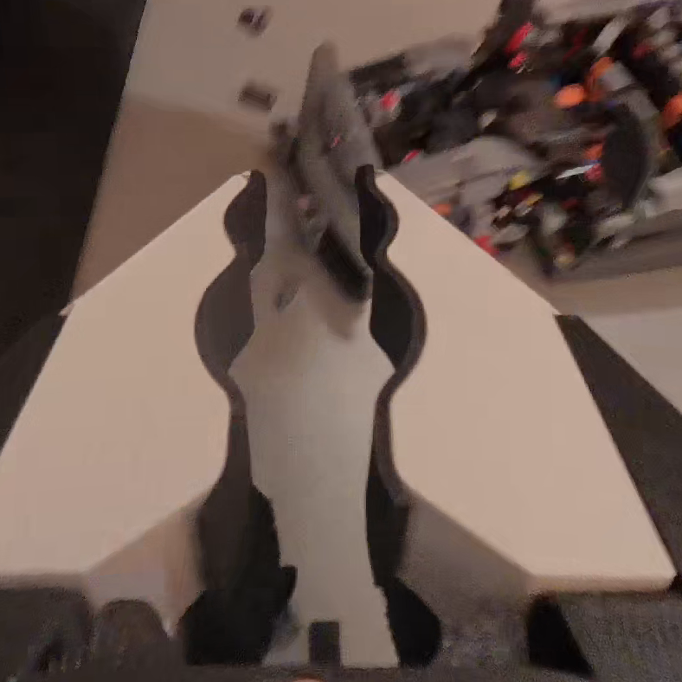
In camera coordinates, the half-built grey Lego car at pixel x=652, y=132 has a depth of 203 millimeters.
In camera coordinates, pixel x=453, y=530 has a depth of 71 millimeters.
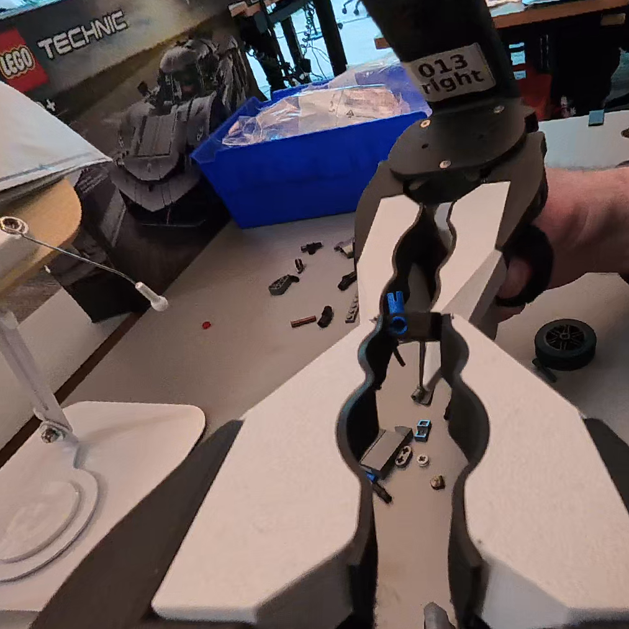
In camera coordinates, the small black wheel at pixel x=564, y=343 has a depth of 331 millimeters.
In camera coordinates, the white stand at pixel x=46, y=480 has a depth of 419 millimeters.
